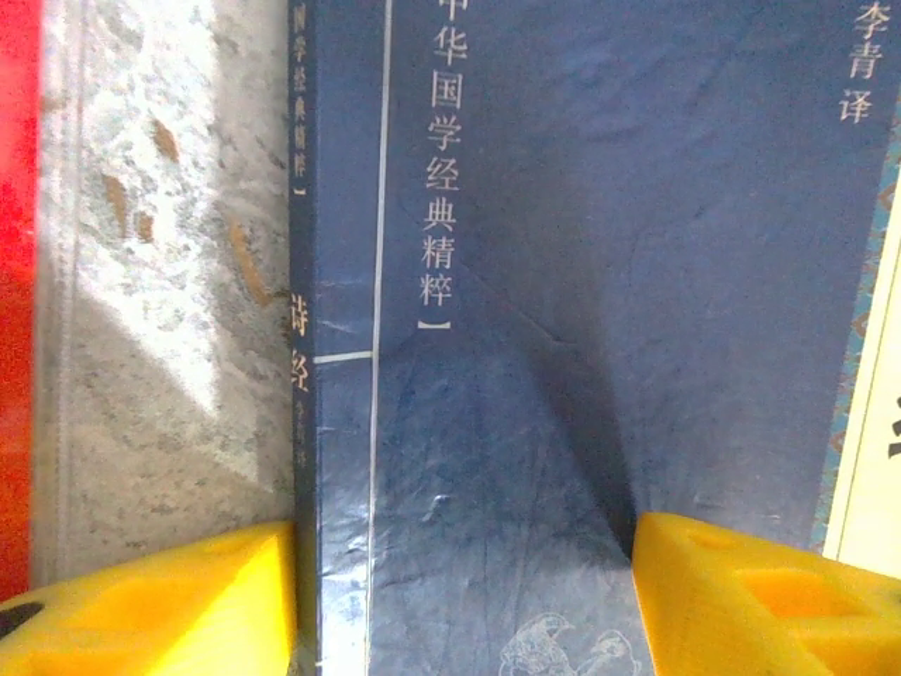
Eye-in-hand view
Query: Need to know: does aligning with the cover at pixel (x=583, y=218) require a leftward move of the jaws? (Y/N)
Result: N.
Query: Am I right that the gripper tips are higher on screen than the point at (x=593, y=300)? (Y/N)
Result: N.
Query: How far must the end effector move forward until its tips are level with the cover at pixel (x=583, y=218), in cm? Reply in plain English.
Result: Measured along the approach axis, the fingertips are short of the cover at pixel (x=583, y=218) by 1.1 centimetres.
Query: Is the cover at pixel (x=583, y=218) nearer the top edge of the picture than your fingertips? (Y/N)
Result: Y.
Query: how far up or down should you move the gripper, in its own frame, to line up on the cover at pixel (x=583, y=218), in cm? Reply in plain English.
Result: In the gripper frame, the vertical correction needed to align with the cover at pixel (x=583, y=218) is 5.3 centimetres up.
